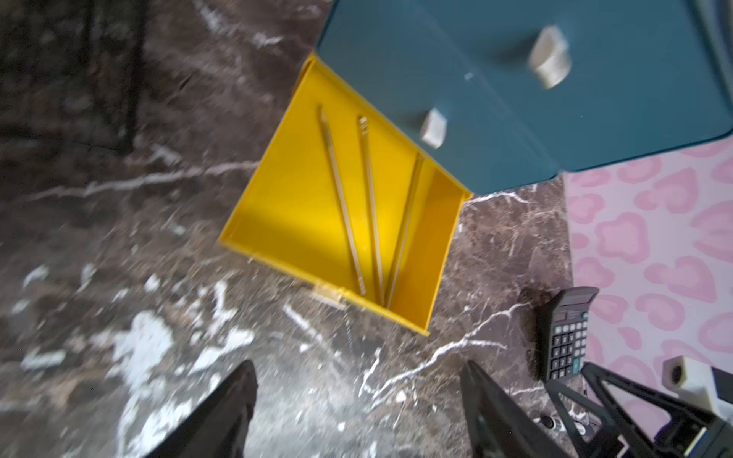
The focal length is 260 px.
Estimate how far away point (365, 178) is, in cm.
28.5
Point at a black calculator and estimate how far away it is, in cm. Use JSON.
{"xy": [563, 313], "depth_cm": 40.3}
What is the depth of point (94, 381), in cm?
17.5
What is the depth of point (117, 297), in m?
0.184
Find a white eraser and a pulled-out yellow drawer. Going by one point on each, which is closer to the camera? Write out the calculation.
White eraser: at (433, 129), depth ~ 18.1 cm
Pulled-out yellow drawer: at (286, 226), depth ~ 24.2 cm
Comparison: 18.1 < 24.2
Answer: white eraser
